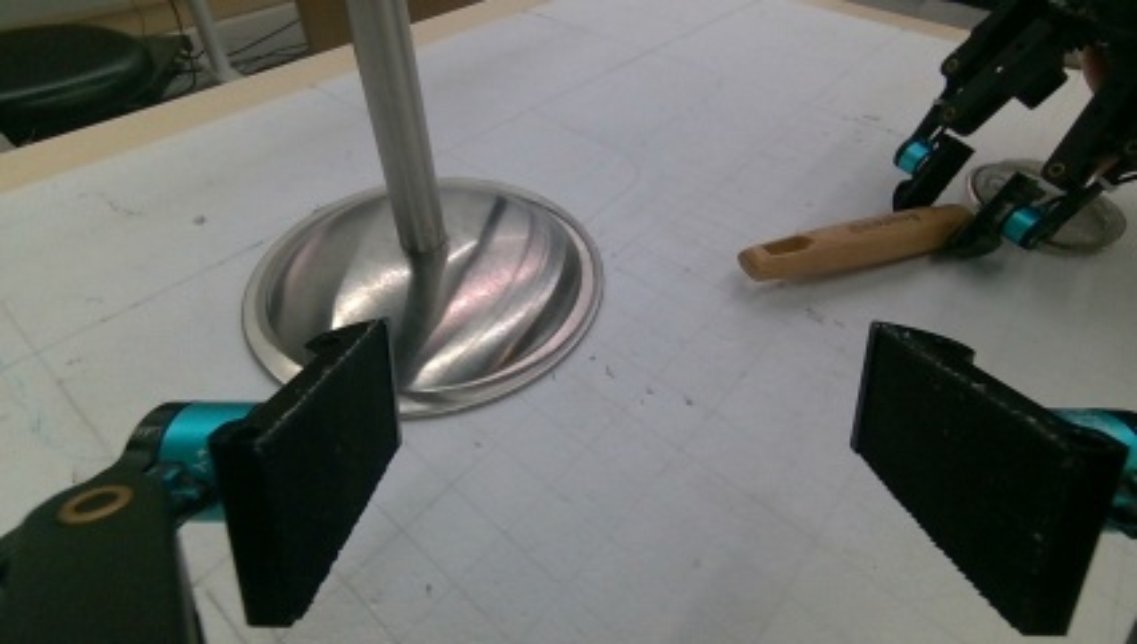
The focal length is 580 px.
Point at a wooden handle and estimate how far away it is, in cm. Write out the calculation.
Location: (867, 242)
Endpoints: (852, 224), (861, 266)
Span in pixels = sqrt((861 - 852)**2 + (266 - 224)**2) = 43 px
Actual span ~ 1.9 cm
Depth = focal length * actual span / span in pixels = 580 * 1.9 / 43 = 25.6 cm
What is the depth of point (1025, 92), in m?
0.259
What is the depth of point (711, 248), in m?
0.271
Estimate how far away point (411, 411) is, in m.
0.200
